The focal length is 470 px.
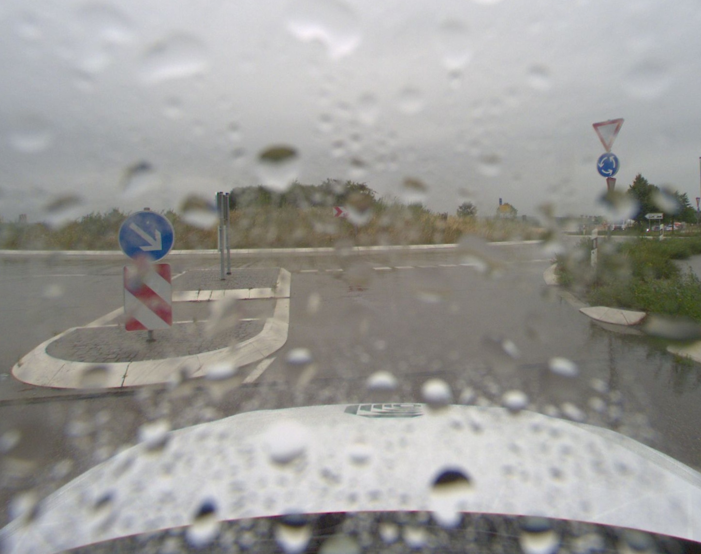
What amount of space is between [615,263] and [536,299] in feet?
10.3

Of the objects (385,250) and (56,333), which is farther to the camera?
(385,250)

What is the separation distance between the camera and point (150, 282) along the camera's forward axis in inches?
223

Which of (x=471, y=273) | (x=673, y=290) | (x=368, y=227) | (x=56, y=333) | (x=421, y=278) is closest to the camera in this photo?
(x=56, y=333)

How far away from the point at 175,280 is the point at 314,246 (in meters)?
16.6

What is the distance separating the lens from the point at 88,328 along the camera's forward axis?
545 cm

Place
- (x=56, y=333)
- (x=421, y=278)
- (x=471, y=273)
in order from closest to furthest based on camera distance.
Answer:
(x=56, y=333)
(x=421, y=278)
(x=471, y=273)

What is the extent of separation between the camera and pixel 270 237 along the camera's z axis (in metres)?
23.0

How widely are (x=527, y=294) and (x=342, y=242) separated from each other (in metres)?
14.1

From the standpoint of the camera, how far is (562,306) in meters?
7.97

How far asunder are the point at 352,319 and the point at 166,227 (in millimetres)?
3163

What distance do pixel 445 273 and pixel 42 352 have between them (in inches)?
374

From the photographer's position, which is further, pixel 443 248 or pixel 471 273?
pixel 443 248

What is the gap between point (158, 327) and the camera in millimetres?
5720

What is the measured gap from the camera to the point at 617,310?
694 cm

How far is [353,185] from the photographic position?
4011 cm

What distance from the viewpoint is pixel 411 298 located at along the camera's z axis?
9275mm

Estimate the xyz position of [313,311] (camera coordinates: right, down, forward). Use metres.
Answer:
(-0.60, 0.56, 8.19)

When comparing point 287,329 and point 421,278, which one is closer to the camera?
point 287,329

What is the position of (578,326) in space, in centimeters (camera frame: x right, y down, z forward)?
(330, 69, 667)

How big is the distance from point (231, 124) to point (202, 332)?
2473 millimetres

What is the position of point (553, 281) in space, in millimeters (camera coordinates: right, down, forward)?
(4693, 86, 10578)

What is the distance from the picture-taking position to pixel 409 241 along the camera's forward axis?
23591mm
